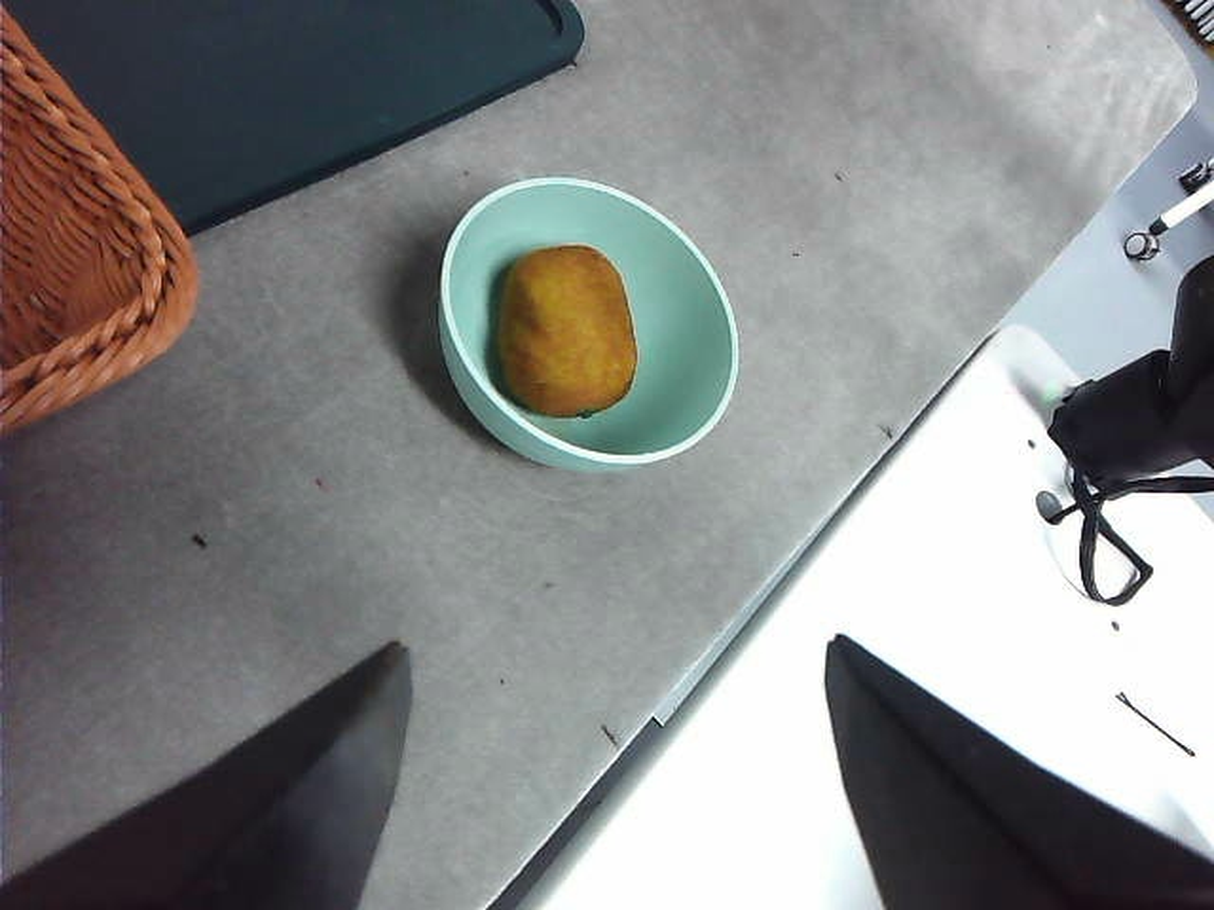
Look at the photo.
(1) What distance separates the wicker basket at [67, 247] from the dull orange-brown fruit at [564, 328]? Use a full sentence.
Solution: Going straight from the wicker basket at [67, 247] to the dull orange-brown fruit at [564, 328] covers 16.1 cm.
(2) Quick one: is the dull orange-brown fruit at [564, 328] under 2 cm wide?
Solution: nope
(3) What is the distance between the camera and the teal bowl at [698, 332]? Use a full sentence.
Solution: From the lens, the teal bowl at [698, 332] is about 36.0 cm away.
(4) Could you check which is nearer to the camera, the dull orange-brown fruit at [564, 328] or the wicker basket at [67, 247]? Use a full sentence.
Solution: Between the dull orange-brown fruit at [564, 328] and the wicker basket at [67, 247], the one closer to the camera is the wicker basket.
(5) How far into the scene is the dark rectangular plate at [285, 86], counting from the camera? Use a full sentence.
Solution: The dark rectangular plate at [285, 86] is at a depth of 35.7 cm.
